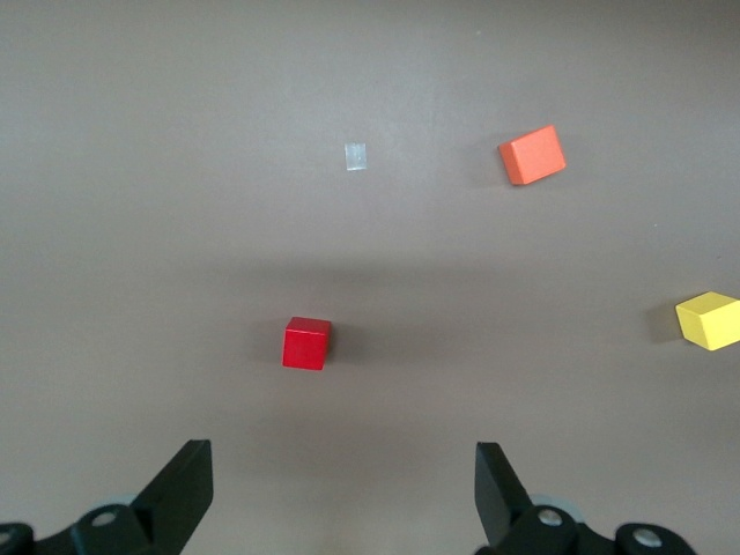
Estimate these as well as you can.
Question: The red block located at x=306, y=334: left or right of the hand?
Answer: Left

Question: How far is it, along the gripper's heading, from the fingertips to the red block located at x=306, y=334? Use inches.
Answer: 14.2in

